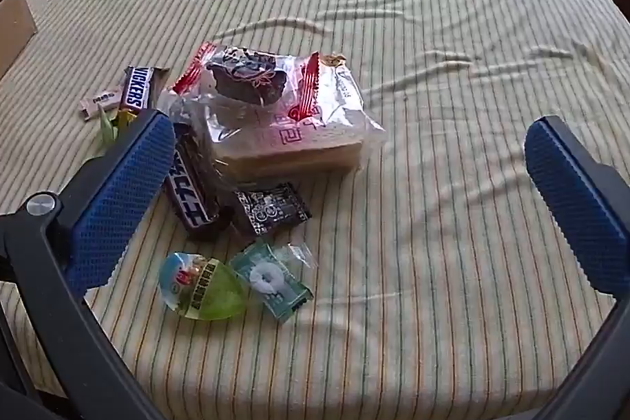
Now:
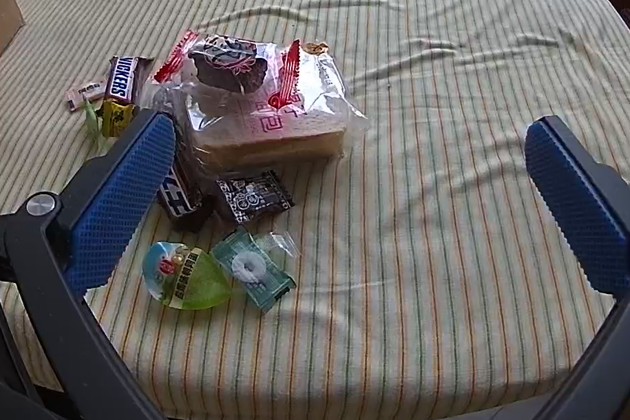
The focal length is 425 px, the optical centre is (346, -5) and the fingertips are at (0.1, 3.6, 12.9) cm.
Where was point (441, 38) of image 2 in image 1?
[456, 50]
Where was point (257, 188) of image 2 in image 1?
[275, 199]
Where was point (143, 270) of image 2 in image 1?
[159, 280]
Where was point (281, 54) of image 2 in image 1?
[300, 67]
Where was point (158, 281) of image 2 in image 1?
[174, 292]
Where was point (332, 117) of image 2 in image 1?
[350, 129]
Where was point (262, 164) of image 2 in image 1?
[280, 176]
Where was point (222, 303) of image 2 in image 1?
[238, 314]
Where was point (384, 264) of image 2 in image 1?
[401, 275]
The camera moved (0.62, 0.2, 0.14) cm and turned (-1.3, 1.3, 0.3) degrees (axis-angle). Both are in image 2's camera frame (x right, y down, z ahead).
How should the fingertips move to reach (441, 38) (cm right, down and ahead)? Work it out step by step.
In image 1: (456, 50)
Lens distortion: small
Without the rotation = (456, 50) rotated by (1.3, -1.3, -0.3) degrees = (446, 39)
Disparity in x = 446 − 441 = 5 px, too small to triangulate
Depth ≈ 37.2 cm
Right of the camera = (x − centre x) × depth / focal length = (441 − 346) × 37.2 / 425 = 8.3 cm
Down from the camera = (y − centre y) × depth / focal length = (38 − (-5)) × 37.2 / 425 = 3.8 cm
From the fingertips = (right, down, depth) − fingertips = (8.3, 3.8, 37.2) − (0.1, 3.6, 12.9) = (8.2, 0.2, 24.3) cm
Would the fingertips close on that exact spot? no
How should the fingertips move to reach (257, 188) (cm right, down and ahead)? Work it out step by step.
In image 1: (275, 199)
Lens distortion: too large to triangulate
Depth ≈ 22.8 cm
Right of the camera ≈ -5.2 cm
Down from the camera ≈ 11.4 cm
From the fingertips = (right, down, depth) − fingertips = (-5.2, 11.4, 22.8) − (0.1, 3.6, 12.9) = (-5.3, 7.8, 9.9) cm
Would the fingertips close on that exact spot? no
